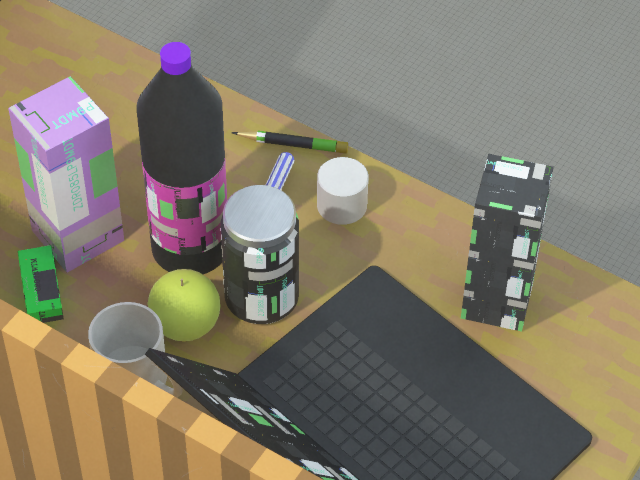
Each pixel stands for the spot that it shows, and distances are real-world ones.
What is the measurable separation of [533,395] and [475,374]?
6.5 cm

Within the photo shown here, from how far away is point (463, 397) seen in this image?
1.85 meters

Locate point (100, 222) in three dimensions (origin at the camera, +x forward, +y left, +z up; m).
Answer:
(1.934, 0.241, 0.019)

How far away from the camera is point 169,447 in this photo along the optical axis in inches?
46.12

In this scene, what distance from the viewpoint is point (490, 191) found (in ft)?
5.83

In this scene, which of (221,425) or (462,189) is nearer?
(221,425)

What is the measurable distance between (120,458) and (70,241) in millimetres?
721

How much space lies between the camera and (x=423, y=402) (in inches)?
72.55

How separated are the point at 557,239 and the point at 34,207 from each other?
1.44 m

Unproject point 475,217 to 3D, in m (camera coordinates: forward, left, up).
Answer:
(1.784, -0.158, 0.023)

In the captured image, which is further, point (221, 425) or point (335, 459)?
point (335, 459)

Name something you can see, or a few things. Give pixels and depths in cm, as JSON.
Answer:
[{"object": "marker", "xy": [296, 141], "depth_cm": 206.5}, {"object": "jar", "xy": [260, 254], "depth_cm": 181.3}]

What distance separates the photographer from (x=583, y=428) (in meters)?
1.83

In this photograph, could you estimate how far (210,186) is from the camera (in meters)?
1.85

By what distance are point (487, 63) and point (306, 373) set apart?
1676 mm

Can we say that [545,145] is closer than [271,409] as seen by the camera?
No

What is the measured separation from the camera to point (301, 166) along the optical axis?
2.06 metres

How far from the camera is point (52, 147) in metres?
1.80
